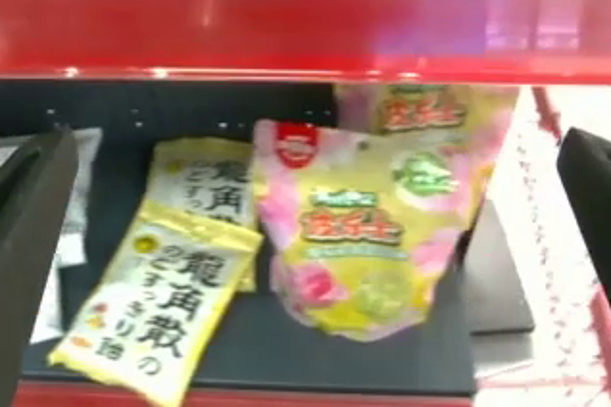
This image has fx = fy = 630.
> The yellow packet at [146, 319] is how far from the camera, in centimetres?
58.2 cm
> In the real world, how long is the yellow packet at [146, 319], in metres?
0.183 m
